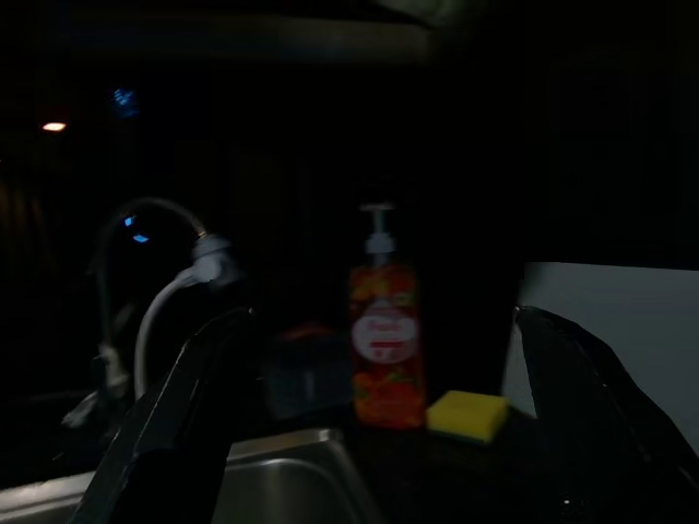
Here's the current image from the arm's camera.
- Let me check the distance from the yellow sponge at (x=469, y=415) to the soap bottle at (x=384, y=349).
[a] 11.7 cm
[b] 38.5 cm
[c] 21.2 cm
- a
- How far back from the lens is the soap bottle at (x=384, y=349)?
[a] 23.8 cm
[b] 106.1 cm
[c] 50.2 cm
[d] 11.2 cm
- c
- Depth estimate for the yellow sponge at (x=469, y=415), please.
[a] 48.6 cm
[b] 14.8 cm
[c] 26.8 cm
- a
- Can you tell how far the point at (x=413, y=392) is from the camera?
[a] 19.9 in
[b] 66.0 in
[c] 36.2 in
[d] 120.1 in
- a
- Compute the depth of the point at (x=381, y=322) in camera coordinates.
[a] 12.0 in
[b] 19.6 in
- b
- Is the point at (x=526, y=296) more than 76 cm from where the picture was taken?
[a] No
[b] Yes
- a
